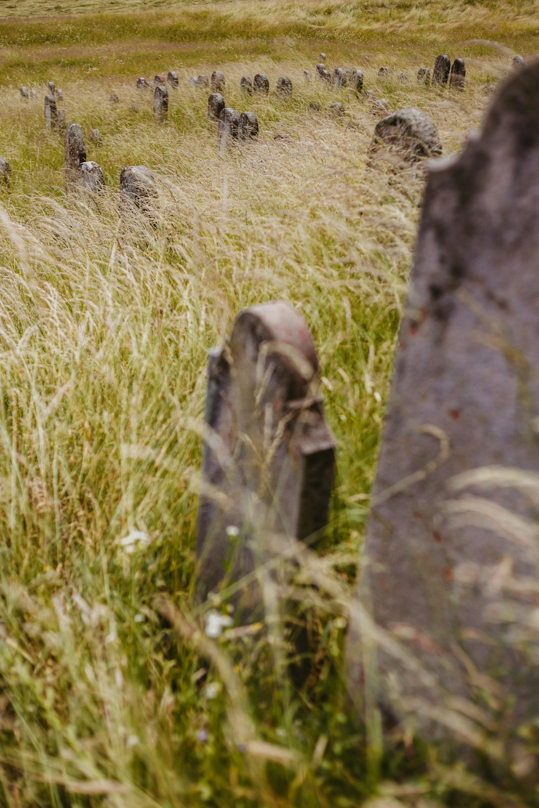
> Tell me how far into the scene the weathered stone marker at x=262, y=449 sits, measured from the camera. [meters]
1.58 m
